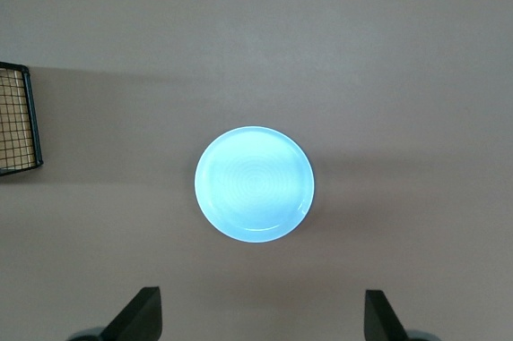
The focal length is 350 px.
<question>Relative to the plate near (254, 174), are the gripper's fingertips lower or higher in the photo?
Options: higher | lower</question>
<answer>lower</answer>
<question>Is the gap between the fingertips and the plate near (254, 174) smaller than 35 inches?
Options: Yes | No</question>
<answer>Yes</answer>
